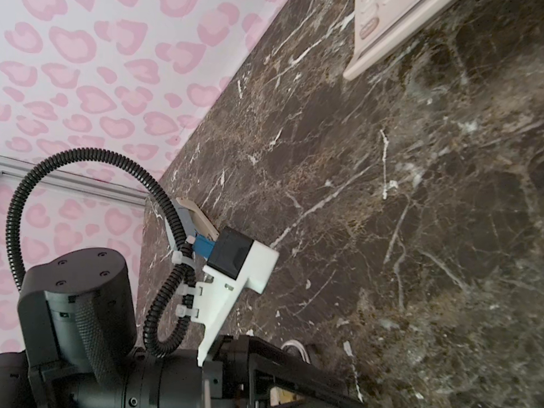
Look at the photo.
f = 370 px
Measured from the camera, the spot at x=418, y=224 is 27.8 cm away.
The distance separating the spot at x=496, y=361 and the spot at x=336, y=8 is roughly 33.2 cm.
A string stretched from the spot at x=299, y=79 to the spot at x=364, y=22 would measure 11.9 cm.
Judging by eye, the spot at x=299, y=79 is 44.0 cm from the camera.
Between the spot at x=336, y=8 and the spot at x=496, y=361, the one that comes first in depth is the spot at x=496, y=361.
The spot at x=297, y=191 lies at roughly 39.9 cm from the camera.
